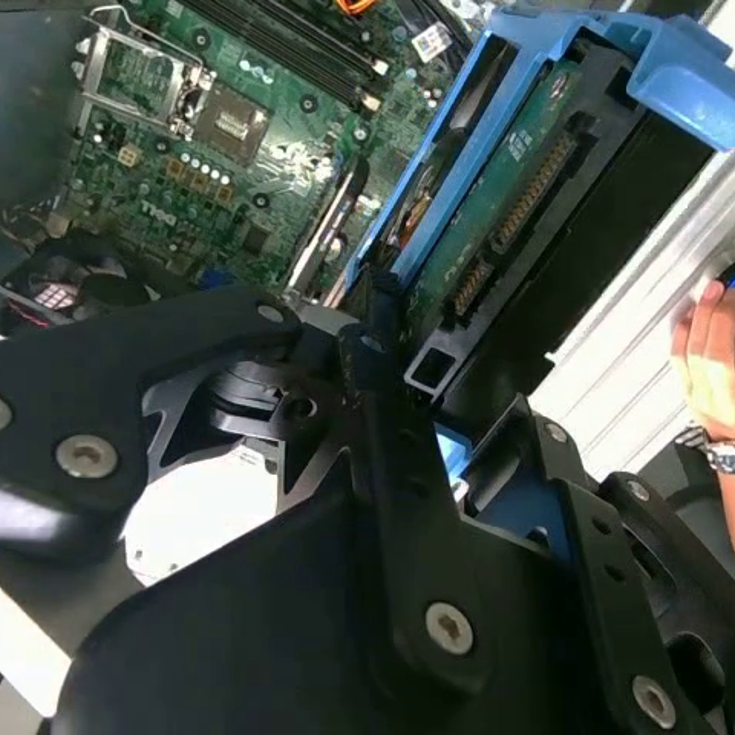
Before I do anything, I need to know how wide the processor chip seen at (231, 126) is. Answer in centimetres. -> Just about 4.1 cm.
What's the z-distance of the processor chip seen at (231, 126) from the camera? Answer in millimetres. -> It's 403 mm away.
